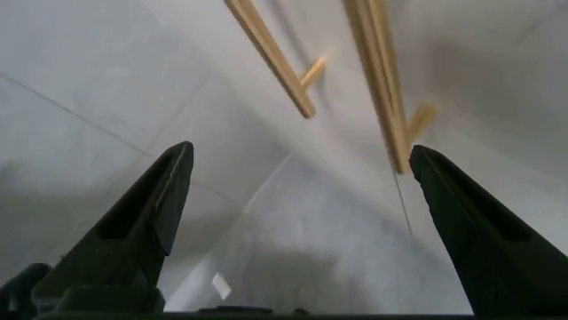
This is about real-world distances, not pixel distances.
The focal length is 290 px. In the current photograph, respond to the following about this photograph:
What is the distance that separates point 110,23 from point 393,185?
0.48 metres

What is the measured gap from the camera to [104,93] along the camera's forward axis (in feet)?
1.64

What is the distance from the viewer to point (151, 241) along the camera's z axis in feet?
0.29

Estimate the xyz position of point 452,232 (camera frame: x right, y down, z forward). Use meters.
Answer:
(0.057, 0.025, 0.099)

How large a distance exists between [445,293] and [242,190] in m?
0.55

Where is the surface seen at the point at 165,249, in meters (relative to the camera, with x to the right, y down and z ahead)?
(-0.039, 0.030, 0.097)

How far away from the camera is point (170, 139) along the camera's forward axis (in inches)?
24.53

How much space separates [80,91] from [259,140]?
415 mm

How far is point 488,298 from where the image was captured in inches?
3.18

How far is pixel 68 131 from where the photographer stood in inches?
19.65

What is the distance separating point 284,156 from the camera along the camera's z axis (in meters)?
0.88

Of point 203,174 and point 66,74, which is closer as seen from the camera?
point 66,74

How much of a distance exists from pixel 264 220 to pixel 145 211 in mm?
767

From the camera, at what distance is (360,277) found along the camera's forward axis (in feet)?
2.19

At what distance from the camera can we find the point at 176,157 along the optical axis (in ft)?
0.38

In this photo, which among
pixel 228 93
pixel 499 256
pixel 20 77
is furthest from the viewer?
pixel 228 93

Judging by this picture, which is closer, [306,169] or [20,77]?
[20,77]

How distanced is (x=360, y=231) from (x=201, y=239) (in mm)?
448

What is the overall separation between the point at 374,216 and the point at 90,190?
2.046 ft

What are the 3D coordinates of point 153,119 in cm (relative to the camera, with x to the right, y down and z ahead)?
(-25.7, -7.9, 57.6)

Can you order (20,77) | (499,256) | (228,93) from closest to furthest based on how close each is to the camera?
(499,256)
(20,77)
(228,93)

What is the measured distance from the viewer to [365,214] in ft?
2.36

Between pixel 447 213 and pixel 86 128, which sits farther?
pixel 86 128
